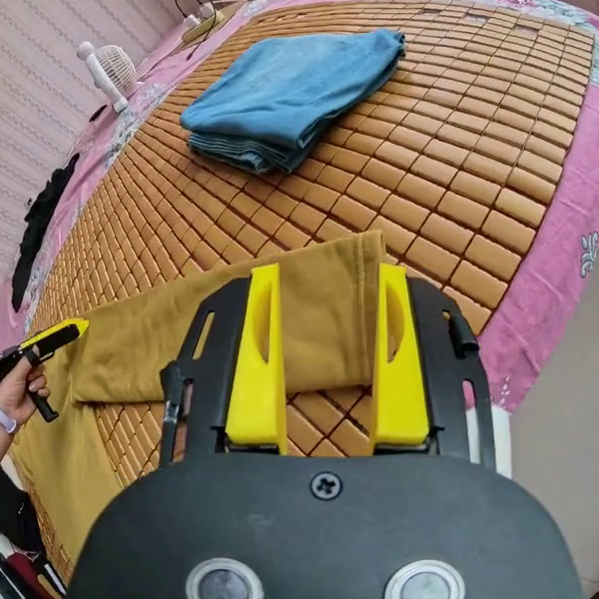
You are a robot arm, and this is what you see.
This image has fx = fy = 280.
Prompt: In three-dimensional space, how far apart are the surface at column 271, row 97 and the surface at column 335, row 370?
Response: Roughly 31.9 cm in a straight line.

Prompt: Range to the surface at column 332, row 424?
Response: Somewhere near 20.5 cm.

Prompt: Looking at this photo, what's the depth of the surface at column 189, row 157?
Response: Its depth is about 39.6 cm.

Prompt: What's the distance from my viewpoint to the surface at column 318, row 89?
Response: It's roughly 25.8 cm from the lens.

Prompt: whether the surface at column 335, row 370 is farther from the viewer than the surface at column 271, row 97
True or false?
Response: false

